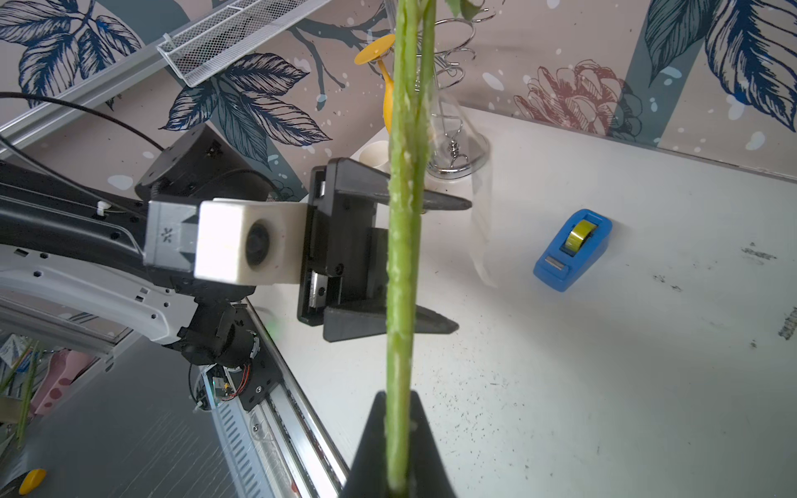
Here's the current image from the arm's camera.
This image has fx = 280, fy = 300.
- the blue tape dispenser at (579, 242) tip-to-tip length: 12.4 centimetres
- distance from camera to the blue tape dispenser at (579, 242): 40.1 centimetres
